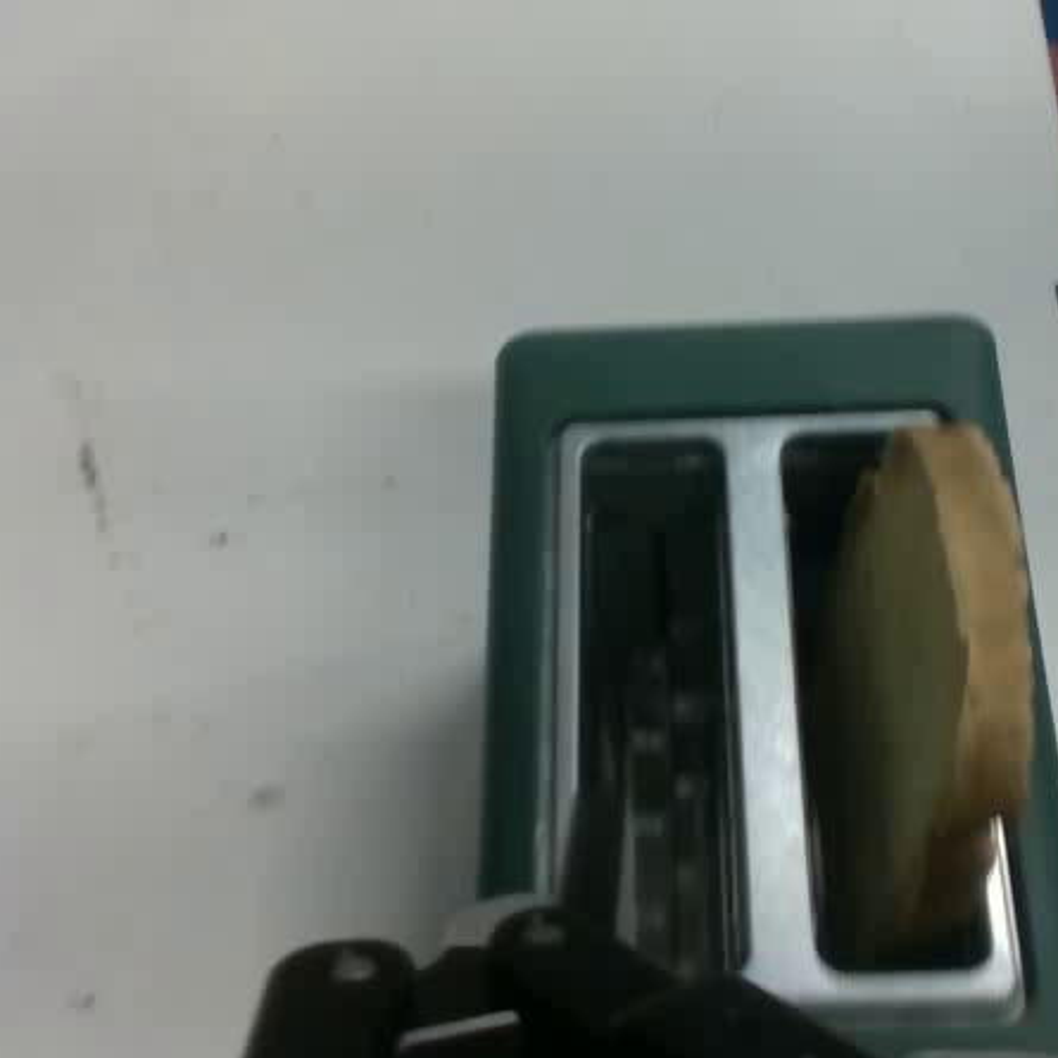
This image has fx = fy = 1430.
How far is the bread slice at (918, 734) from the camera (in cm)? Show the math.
Real size ≈ 10.8 cm
Opposite edges: (918, 426), (918, 952)
Size in the image = 952 - 426 = 526 px
Depth = focal length × real size / size in the image = 1430 × 10.8 / 526 = 29.4 cm
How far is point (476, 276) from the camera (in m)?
0.565
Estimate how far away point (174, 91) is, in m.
0.613
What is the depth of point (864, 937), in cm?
31.2
